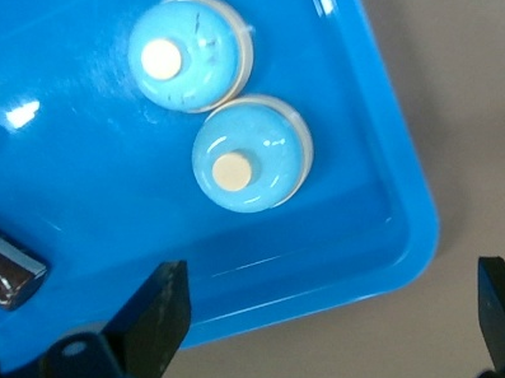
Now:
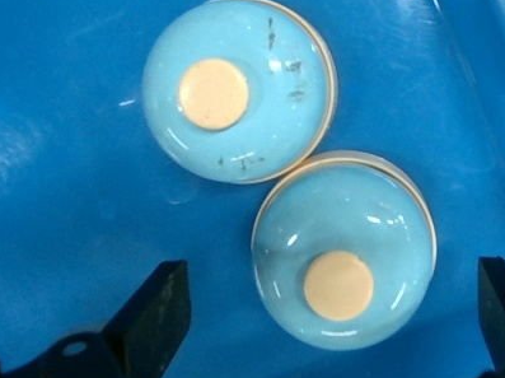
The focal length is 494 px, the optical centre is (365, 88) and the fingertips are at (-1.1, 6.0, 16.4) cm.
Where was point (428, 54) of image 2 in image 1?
[311, 33]
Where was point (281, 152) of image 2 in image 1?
[205, 94]
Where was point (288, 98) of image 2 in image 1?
[206, 63]
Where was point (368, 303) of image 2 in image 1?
[248, 182]
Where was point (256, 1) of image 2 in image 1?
[194, 1]
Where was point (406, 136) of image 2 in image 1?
[300, 85]
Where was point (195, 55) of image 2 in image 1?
[152, 36]
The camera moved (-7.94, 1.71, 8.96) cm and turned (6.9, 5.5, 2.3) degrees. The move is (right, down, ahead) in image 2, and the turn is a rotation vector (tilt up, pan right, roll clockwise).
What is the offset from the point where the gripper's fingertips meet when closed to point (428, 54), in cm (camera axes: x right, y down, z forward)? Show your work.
In image 1: (311, 33)
Lens distortion: small
Without the rotation = (311, 33) rotated by (-6.9, -5.5, -2.3) degrees = (262, 96)
Disparity in x = 262 - 428 = -166 px
Pixels from centre = 262 - 365 = -103 px
Depth = (focal length · move right - pixels from centre · move ahead) / disparity = (494 · (-7.94) - (-103) · 8.96) / (-166) = (-3922.36 - (-922.88)) / (-166) = -2999.48 / (-166) = 18.1 cm
Right of the camera = (x - centre x) · depth / focal length = (428 - 365) · 18.1 / 494 = 2.3 cm
Down from the camera = (y - centre y) · depth / focal length = (54 - 88) · 18.1 / 494 = -1.2 cm
From the fingertips = (right, down, depth) - fingertips = (2.3, -1.2, 18.1) - (-1.1, 6.0, 16.4) = (3.4, -7.2, 1.7) cm
Would the fingertips close on that exact spot? no
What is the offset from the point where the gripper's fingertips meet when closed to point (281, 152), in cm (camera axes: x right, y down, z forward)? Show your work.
In image 1: (205, 94)
Lens distortion: small
Without the rotation = (205, 94) rotated by (-6.9, -5.5, -2.3) degrees = (150, 163)
Disparity in x = 150 - 281 = -131 px
Pixels from centre = 150 - 365 = -215 px
Depth = (focal length · move right - pixels from centre · move ahead) / disparity = (494 · (-7.94) - (-215) · 8.96) / (-131) = (-3922.36 - (-1926.4)) / (-131) = -1995.96 / (-131) = 15.2 cm
Right of the camera = (x - centre x) · depth / focal length = (281 - 365) · 15.2 / 494 = -2.6 cm
Down from the camera = (y - centre y) · depth / focal length = (152 - 88) · 15.2 / 494 = 2.0 cm
From the fingertips = (right, down, depth) - fingertips = (-2.6, 2.0, 15.2) - (-1.1, 6.0, 16.4) = (-1.5, -4.0, -1.2) cm
Would the fingertips close on that exact spot? no
